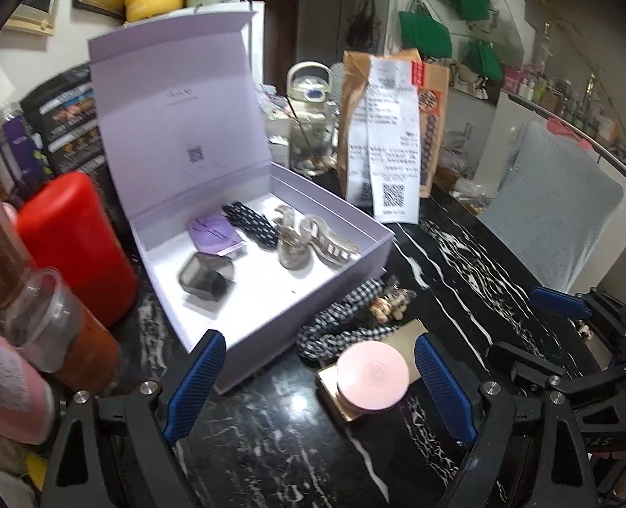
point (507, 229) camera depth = 71 cm
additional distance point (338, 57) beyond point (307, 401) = 221 cm
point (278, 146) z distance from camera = 40 cm
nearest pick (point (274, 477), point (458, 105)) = point (274, 477)
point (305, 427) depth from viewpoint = 18 cm
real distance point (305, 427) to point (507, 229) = 89 cm
